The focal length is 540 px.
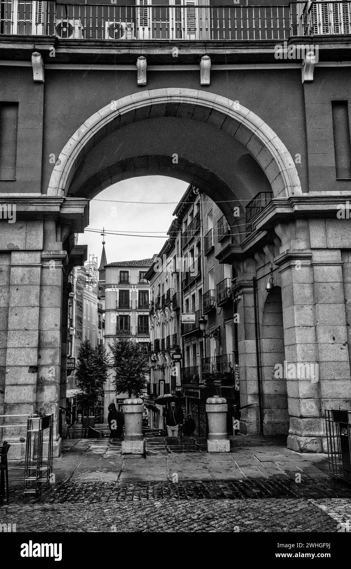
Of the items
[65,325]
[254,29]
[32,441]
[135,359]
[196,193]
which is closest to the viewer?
[32,441]

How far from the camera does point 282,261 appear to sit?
13.7 m

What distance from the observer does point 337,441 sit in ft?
41.0

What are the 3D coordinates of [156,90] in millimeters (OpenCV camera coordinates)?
(-501, -5044, 13922)

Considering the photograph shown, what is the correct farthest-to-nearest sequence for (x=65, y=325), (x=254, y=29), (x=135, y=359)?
(x=135, y=359)
(x=65, y=325)
(x=254, y=29)

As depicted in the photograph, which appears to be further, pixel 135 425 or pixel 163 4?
pixel 163 4

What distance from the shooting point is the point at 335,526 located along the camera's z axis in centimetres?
700

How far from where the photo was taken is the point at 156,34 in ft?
47.1

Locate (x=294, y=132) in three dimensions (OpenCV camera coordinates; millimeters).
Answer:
(3093, -3972, 13938)

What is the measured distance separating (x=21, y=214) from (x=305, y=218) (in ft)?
22.9

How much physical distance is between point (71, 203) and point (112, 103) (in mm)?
2936

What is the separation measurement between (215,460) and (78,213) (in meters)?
6.64

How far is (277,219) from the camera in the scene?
13.6 meters

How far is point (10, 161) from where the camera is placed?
13.5m

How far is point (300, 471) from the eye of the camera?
34.6ft

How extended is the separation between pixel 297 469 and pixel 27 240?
8.05 meters

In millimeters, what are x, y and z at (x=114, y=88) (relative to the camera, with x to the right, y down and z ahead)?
(-1588, -5145, 14023)

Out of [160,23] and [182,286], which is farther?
[182,286]

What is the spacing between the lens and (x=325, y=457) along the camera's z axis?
11891mm

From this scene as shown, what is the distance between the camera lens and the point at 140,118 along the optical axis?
14.6 metres

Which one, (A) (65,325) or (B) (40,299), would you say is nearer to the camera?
(B) (40,299)

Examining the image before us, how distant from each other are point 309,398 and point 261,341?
423 centimetres

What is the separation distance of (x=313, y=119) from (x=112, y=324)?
5255 centimetres
